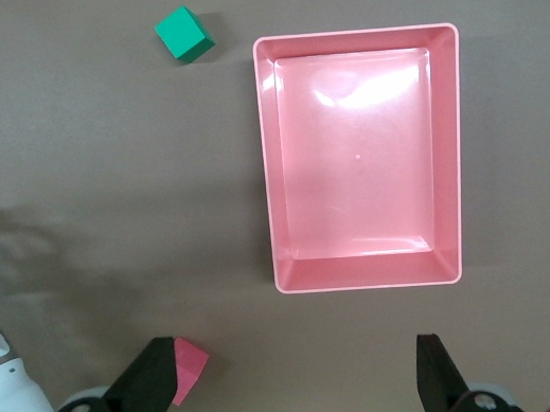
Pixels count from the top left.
In reality, the pink tray located at (x=359, y=105) is 244 mm wide.
In reality, the green cube located at (x=183, y=33) is 54 mm wide.
The Euclidean distance from the green cube located at (x=183, y=33) to the pink tray located at (x=359, y=105) measures 253 mm.
The pink tray located at (x=359, y=105) sits 585 mm from the camera.
In this image, the depth of the green cube located at (x=183, y=33) is roughly 529 mm.
